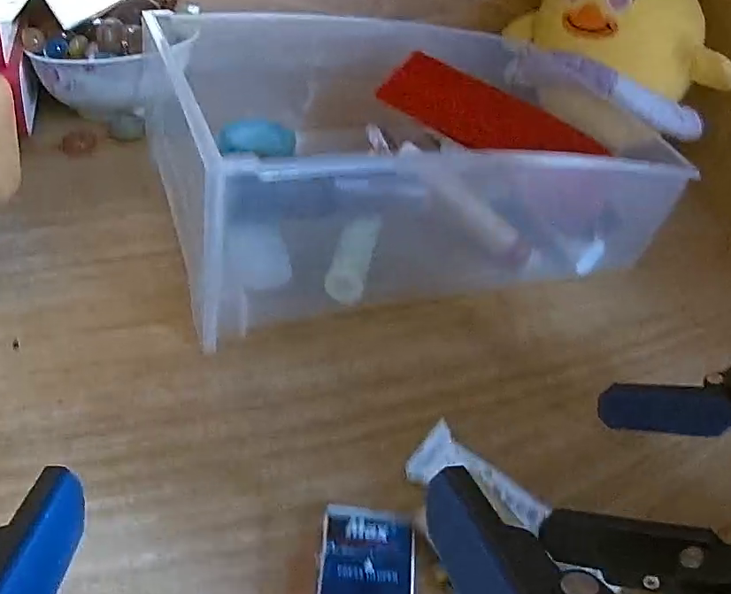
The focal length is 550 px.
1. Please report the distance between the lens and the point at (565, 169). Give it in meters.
About 0.201 m
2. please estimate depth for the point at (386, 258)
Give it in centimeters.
About 19.9 cm
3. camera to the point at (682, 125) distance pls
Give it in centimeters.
About 33.8 cm
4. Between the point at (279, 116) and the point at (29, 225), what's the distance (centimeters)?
About 15.6 cm
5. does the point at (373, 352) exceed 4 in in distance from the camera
Yes
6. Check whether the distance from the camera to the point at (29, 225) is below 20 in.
Yes
